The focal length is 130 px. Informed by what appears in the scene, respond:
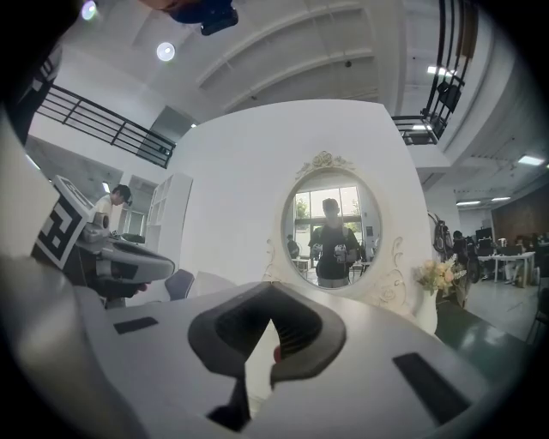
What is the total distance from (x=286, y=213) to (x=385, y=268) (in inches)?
20.67

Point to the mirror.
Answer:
[330, 232]

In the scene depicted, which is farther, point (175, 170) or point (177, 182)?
point (175, 170)

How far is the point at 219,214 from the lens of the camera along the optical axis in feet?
3.230

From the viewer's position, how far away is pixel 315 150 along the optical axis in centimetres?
68.8

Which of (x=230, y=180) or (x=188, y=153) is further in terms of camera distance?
(x=188, y=153)

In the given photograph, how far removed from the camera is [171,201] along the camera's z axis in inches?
49.14

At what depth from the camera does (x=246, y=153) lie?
3.313 feet

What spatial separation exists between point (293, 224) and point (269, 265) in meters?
0.249

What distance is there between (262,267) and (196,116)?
5.519 meters

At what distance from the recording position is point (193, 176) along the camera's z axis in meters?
1.492

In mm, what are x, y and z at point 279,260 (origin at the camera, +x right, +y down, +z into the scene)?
(27, 212, 627)

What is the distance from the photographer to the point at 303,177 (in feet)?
2.176

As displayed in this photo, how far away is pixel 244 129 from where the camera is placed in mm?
1153

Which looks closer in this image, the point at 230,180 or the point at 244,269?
the point at 244,269

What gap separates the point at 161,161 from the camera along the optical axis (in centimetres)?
283.4

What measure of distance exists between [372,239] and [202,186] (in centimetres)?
150.2

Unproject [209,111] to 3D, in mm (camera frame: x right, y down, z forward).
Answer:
(-2435, -4037, 3810)
